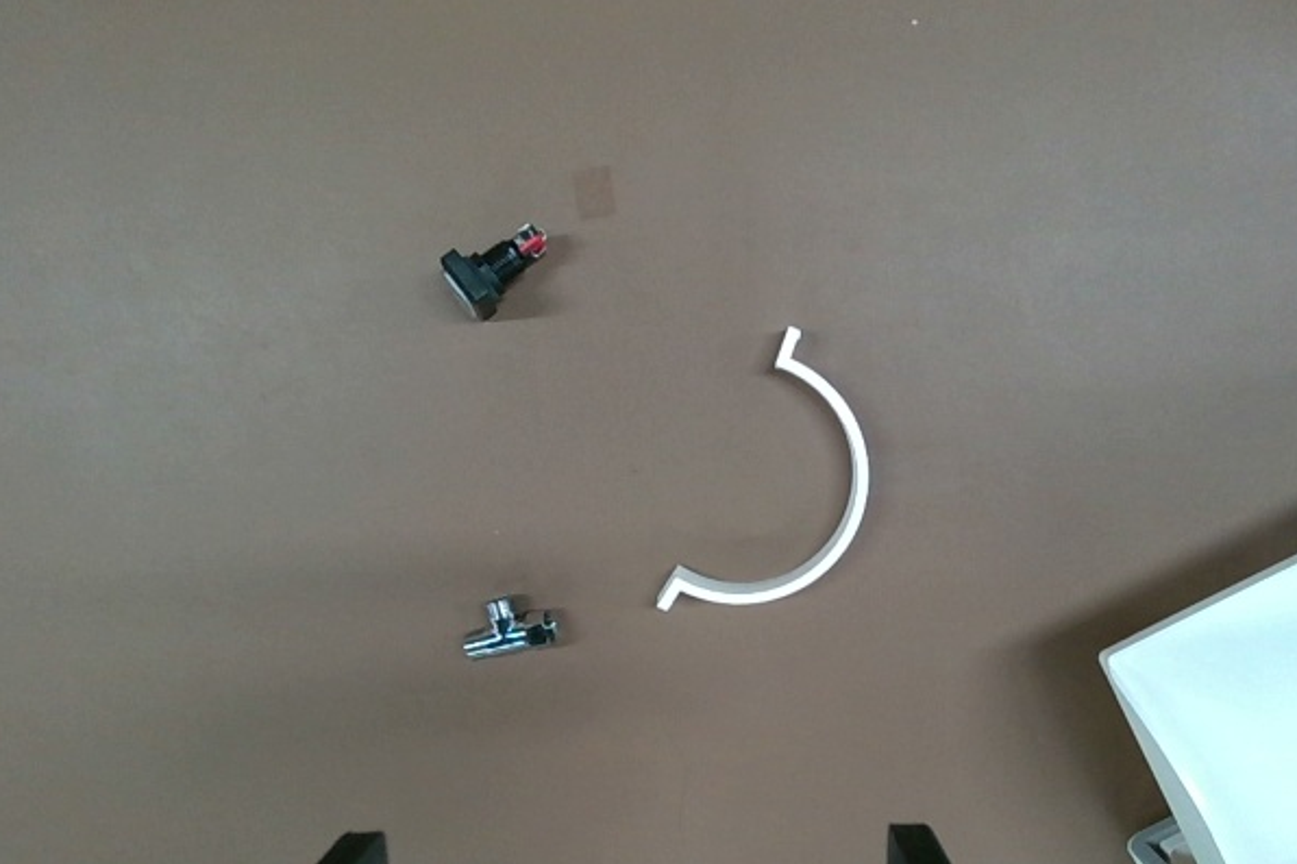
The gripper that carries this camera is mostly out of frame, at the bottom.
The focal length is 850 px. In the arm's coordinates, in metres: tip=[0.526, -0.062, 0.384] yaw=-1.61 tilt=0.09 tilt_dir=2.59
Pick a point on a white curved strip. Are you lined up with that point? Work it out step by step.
White curved strip: at (686, 582)
Spot straight below the gripper: (709, 521)
Error right in the image ≈ -0.015 m
Error up in the image ≈ -0.038 m
Image right, in the arm's axes = (cos(yaw), sin(yaw)) = (cos(-1.61), sin(-1.61)) = (-0.039, -0.999)
Image up, in the arm's axes = (-sin(yaw), cos(yaw)) = (0.999, -0.039)
Move = error right × image right + error up × image up = -0.015 × (-0.039, -0.999) + (-0.038) × (0.999, -0.039) = (-0.037, 0.016) m
Target = tip + move = (0.526, -0.062) + (-0.037, 0.016) = (0.489, -0.046) m
Length of the move = √((-0.037)² + 0.016²) = 0.040 m
Lined up (within 0.02 m)? 0.040 ≥ 0.02, so no
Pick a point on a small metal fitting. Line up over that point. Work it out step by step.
Small metal fitting: at (508, 632)
Spot straight below the gripper: (709, 521)
Error right in the image ≈ -0.131 m
Error up in the image ≈ -0.070 m
Image right, in the arm's axes = (cos(yaw), sin(yaw)) = (cos(-1.61), sin(-1.61)) = (-0.039, -0.999)
Image up, in the arm's axes = (-sin(yaw), cos(yaw)) = (0.999, -0.039)
Move = error right × image right + error up × image up = -0.131 × (-0.039, -0.999) + (-0.070) × (0.999, -0.039) = (-0.065, 0.134) m
Target = tip + move = (0.526, -0.062) + (-0.065, 0.134) = (0.461, 0.072) m
Length of the move = √((-0.065)² + 0.134²) = 0.149 m
Lined up before the move (within 0.02 m)? 0.149 ≥ 0.02, so no
